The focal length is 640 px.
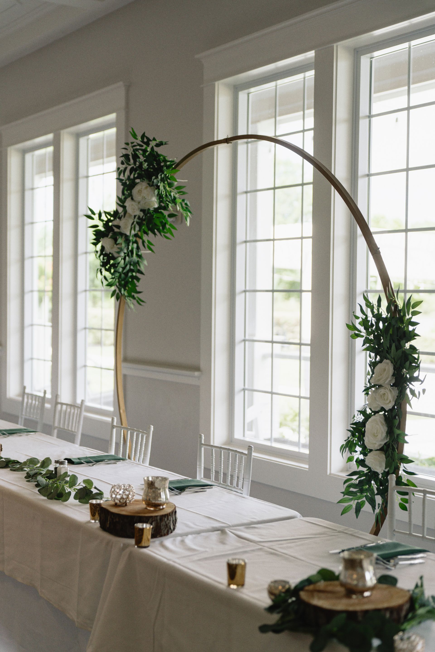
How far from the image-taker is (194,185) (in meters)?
4.89

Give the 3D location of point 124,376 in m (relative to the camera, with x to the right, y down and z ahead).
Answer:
(-0.80, 0.44, 5.57)

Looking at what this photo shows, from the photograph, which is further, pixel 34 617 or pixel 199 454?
pixel 199 454

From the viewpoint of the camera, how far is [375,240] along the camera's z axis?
12.3 feet

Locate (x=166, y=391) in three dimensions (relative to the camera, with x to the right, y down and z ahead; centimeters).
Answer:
(-41, 53, 518)

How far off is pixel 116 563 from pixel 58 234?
4662 mm

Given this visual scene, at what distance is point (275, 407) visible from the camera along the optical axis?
4559mm

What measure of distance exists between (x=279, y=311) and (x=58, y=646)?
8.53 feet

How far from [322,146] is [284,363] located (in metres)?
1.48

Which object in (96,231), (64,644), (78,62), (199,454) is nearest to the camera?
(64,644)

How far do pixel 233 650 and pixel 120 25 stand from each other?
5.21m

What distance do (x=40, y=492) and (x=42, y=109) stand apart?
15.9 feet

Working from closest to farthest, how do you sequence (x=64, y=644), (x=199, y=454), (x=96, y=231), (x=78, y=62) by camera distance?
1. (x=64, y=644)
2. (x=199, y=454)
3. (x=96, y=231)
4. (x=78, y=62)

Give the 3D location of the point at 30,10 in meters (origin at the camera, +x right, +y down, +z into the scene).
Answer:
(-1.77, -2.99, 6.07)

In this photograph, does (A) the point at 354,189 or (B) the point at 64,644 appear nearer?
(B) the point at 64,644

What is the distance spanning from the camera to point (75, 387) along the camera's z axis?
21.5 ft

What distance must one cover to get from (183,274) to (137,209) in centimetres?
98

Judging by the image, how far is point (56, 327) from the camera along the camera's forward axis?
6457 mm

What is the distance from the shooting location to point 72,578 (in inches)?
99.1

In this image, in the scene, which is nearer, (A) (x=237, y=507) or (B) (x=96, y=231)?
(A) (x=237, y=507)

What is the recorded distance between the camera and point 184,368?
16.4 ft

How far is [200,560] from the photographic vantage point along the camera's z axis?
2.15m

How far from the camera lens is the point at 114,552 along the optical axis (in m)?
2.29
